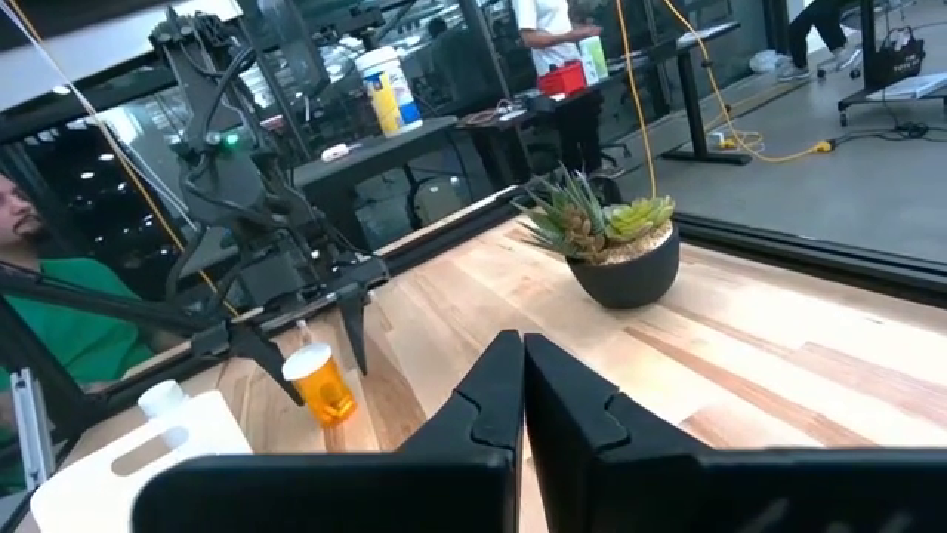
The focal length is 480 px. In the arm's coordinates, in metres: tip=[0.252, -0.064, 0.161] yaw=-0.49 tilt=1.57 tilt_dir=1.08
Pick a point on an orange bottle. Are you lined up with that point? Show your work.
Orange bottle: at (318, 384)
Spot straight below the gripper: below the image
Offset right in the image ≈ -0.214 m
Offset up in the image ≈ 0.262 m
Image right, in the arm's axes = (cos(yaw), sin(yaw)) = (cos(-0.49), sin(-0.49)) = (0.882, -0.471)
Image up, in the arm's axes = (-sin(yaw), cos(yaw)) = (0.471, 0.882)
Move = offset right × image right + offset up × image up = -0.214 × (0.882, -0.471) + 0.262 × (0.471, 0.882) = (-0.065, 0.332) m
Target = tip + move = (0.252, -0.064) + (-0.065, 0.332) = (0.187, 0.268) m
Distance to move = √((-0.065)² + 0.332²) = 0.338 m
Lined up (within 0.02 m)? 0.338 ≥ 0.02, so no
